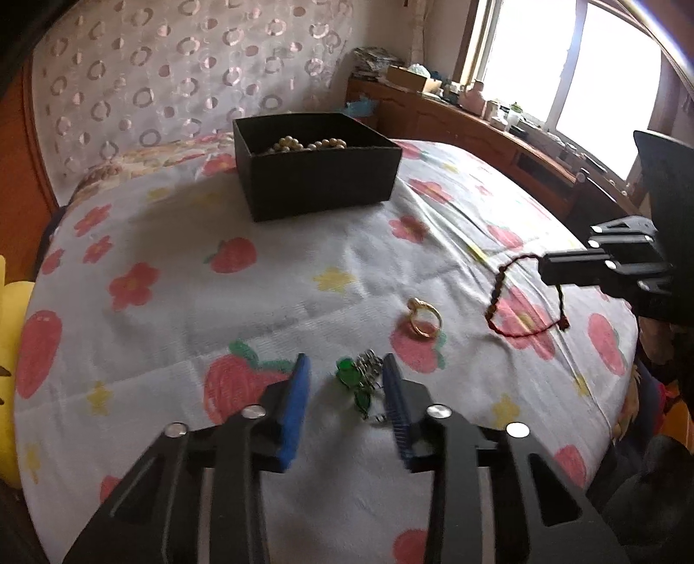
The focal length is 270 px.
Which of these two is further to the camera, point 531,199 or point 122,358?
point 531,199

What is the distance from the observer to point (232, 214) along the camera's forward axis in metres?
0.203

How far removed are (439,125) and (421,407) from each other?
1.716 metres

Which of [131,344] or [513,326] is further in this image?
[513,326]

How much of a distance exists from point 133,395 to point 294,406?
9.9 centimetres

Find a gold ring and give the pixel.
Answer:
[423, 318]

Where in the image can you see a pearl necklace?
[288,142]

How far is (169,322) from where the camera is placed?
0.133 meters

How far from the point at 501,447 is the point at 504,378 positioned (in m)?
0.095

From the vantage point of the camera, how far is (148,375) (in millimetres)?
111

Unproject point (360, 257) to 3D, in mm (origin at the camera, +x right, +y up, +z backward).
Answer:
(10, 26, -189)

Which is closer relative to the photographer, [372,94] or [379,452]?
[379,452]

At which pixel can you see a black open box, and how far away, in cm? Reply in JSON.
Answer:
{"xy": [317, 165], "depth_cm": 18.1}

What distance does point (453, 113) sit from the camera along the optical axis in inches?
47.30

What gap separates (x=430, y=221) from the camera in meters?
0.232

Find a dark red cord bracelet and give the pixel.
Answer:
(515, 300)

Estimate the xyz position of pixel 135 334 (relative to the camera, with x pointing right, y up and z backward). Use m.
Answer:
(-0.128, -0.024, -0.123)

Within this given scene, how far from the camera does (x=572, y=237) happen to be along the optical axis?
31.0 centimetres

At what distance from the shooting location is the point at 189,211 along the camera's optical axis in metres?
0.201

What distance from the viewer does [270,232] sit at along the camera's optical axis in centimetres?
19.3

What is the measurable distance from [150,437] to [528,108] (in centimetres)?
219.5
